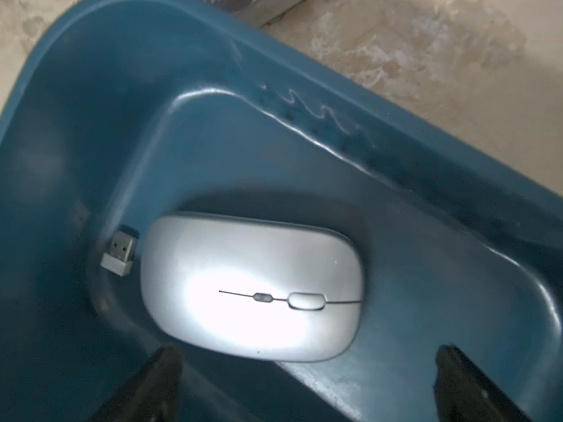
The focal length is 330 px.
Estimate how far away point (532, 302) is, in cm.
14.4
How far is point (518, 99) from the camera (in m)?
0.149
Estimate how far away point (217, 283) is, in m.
0.149
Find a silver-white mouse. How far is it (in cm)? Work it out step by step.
Position in the image: (250, 288)
Edge pixels: (141, 275), (360, 301)
Apparent size = √((360 − 141)² + (301 − 275)²) = 221 px
Physical size ≈ 10.5 cm
Depth = focal length × physical size ÷ apparent size = 330 × 10.5 ÷ 221 = 15.7 cm
